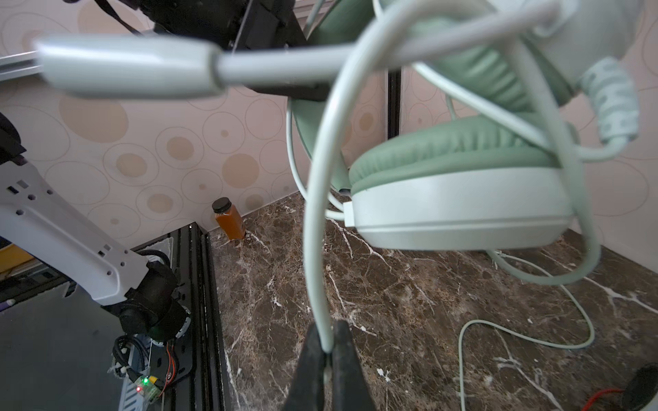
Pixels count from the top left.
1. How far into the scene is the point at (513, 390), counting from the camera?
313 mm.
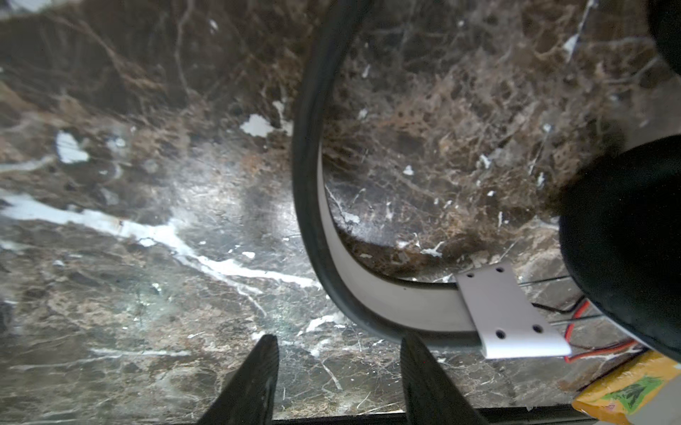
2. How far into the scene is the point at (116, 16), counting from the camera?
68 mm.
